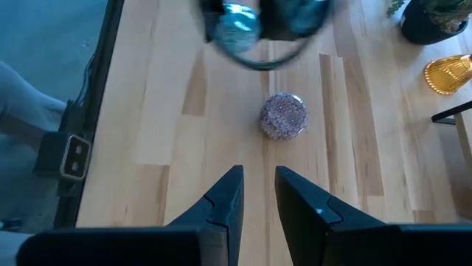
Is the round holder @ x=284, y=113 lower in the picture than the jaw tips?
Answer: No.
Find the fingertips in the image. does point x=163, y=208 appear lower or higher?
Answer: Point x=163, y=208 is lower in the image.
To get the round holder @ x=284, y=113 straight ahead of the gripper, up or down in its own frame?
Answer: It's down in the gripper's frame.
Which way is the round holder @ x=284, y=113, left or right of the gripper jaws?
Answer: Right, judging by the image.
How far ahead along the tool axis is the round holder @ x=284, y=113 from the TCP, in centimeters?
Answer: The round holder @ x=284, y=113: 20.7 centimeters.
